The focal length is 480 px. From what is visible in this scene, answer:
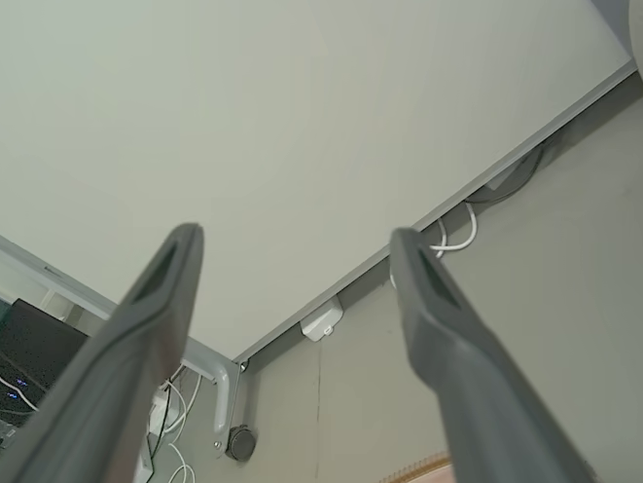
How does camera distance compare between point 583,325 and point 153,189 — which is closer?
point 583,325

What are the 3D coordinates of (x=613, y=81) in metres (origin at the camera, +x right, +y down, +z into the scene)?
(0.426, -0.234, 0.691)

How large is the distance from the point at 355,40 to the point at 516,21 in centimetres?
21.8

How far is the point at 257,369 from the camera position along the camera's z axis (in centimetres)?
111.5

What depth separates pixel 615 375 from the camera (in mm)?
542

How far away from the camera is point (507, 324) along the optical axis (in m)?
0.68

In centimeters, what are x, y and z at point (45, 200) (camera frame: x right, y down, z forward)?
(-47.4, -7.0, 78.6)

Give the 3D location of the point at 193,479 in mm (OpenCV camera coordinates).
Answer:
(-286, 526, 1060)

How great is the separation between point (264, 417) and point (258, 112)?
24.61 inches

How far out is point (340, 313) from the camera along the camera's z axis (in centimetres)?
98.7

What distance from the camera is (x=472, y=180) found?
2.588 ft

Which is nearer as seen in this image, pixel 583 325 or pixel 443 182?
pixel 583 325

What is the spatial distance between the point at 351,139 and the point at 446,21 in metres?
0.21

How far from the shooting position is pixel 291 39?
0.64 meters

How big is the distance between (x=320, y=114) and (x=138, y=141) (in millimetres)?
288

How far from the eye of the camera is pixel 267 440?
936 mm

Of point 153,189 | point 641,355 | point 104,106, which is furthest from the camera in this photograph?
point 153,189

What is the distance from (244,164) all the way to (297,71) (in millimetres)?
173

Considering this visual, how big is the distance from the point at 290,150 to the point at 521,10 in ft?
1.24

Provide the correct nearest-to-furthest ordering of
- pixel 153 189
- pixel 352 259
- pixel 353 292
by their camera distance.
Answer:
pixel 153 189, pixel 352 259, pixel 353 292

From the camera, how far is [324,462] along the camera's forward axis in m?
0.79

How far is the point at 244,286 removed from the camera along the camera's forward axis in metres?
0.92

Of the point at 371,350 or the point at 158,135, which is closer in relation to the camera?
the point at 158,135
